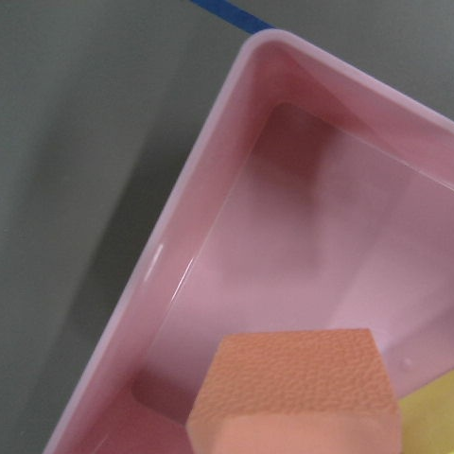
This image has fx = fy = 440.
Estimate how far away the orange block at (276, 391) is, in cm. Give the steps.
Actual size ~ 4.7 cm
Opposite edges: (200, 391), (392, 391)
Apparent size = 392 - 200 = 192 px
Depth = focal length * actual size / apparent size = 440 * 4.7 / 192 = 10.8 cm
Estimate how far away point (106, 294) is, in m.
0.300
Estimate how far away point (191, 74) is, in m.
0.276
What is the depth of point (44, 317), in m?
0.306
